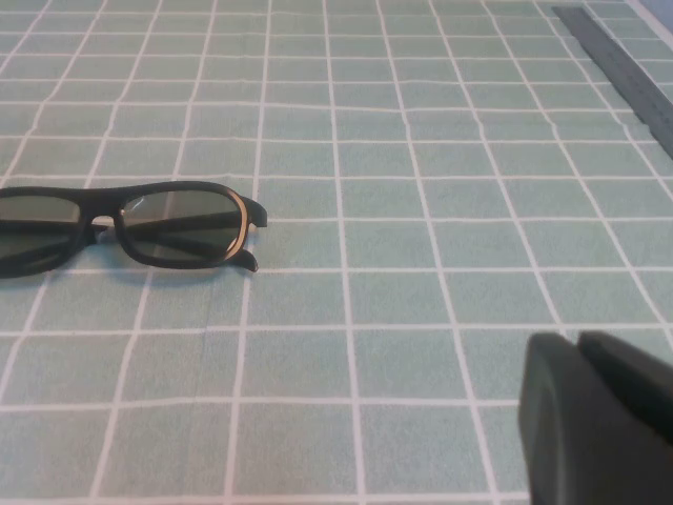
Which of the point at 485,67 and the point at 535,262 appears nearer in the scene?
the point at 535,262

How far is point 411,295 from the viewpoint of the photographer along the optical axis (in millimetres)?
348

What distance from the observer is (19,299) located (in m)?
0.337

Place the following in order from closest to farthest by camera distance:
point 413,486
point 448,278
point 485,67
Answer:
point 413,486 < point 448,278 < point 485,67

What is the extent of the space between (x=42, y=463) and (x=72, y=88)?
37.1cm

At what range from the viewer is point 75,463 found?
26.7 centimetres

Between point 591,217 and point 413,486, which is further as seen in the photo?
point 591,217

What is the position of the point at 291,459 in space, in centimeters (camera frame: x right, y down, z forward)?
(-1.8, 8.1, 26.8)

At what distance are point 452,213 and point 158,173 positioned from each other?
0.204 metres

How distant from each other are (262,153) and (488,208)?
16.9 centimetres

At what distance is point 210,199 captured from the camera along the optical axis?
1.188 feet

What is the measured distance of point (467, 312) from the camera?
33.8 centimetres

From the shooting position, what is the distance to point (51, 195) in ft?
1.211

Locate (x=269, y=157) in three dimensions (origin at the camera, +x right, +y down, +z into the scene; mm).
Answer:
(-47, -80, 467)

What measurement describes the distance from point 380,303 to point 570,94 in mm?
324

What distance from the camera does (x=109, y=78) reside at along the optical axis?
556mm

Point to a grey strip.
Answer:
(621,62)

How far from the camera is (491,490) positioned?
0.260 m
